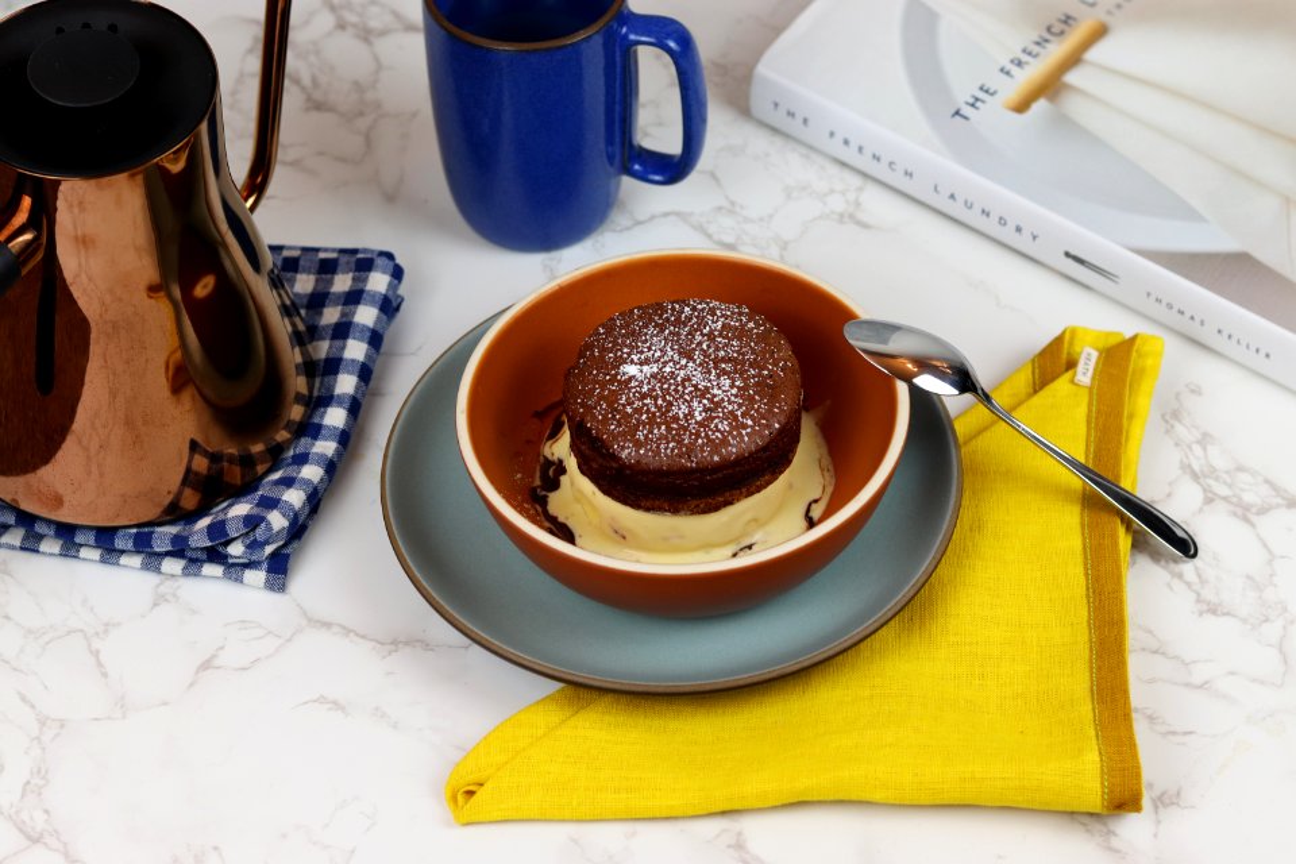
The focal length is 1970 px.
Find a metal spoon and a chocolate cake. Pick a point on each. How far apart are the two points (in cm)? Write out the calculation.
Metal spoon: at (960, 380), depth ≈ 74.6 cm
Chocolate cake: at (685, 405), depth ≈ 69.2 cm
Offset in the image plane ≈ 10.6 cm
Depth offset = 74.6 - 69.2 = 5.4 cm
Straight-line distance = sqrt(offset in the image plane^2 + depth offset^2) = sqrt(10.6^2 + 5.4^2) = 11.9 cm
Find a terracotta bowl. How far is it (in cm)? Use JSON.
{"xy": [537, 381], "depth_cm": 76.6}
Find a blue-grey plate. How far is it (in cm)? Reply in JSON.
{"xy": [629, 637], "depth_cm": 69.4}
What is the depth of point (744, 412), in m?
0.690
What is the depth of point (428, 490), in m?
0.735
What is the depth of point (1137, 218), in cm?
83.3
